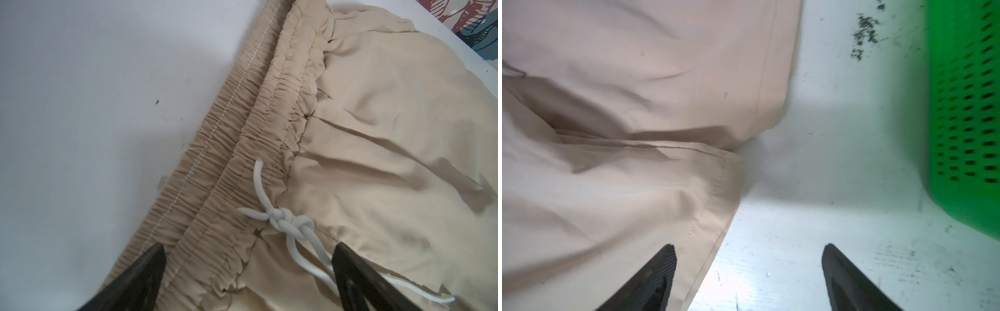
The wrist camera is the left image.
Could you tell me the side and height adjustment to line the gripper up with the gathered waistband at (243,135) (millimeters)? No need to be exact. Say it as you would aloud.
two millimetres left, forty-four millimetres up
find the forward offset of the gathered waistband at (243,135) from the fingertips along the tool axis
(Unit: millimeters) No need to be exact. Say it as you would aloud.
fifty millimetres
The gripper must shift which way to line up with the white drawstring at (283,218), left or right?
right
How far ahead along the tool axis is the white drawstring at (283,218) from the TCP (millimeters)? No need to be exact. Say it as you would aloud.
twenty-six millimetres
